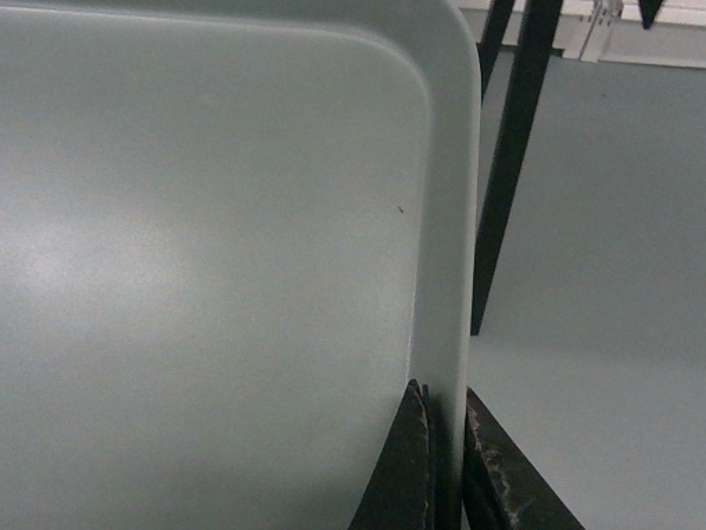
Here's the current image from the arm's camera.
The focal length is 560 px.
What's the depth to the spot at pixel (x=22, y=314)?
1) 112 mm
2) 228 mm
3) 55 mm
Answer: 1
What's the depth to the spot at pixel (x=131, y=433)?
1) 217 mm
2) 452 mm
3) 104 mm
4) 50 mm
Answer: 3
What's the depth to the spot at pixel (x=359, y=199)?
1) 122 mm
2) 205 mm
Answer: 1
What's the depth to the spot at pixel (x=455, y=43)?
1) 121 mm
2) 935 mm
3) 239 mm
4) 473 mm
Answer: 1
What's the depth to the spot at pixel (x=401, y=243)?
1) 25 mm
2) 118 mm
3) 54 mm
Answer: 2
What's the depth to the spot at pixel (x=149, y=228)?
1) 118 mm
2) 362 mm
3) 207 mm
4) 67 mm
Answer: 1
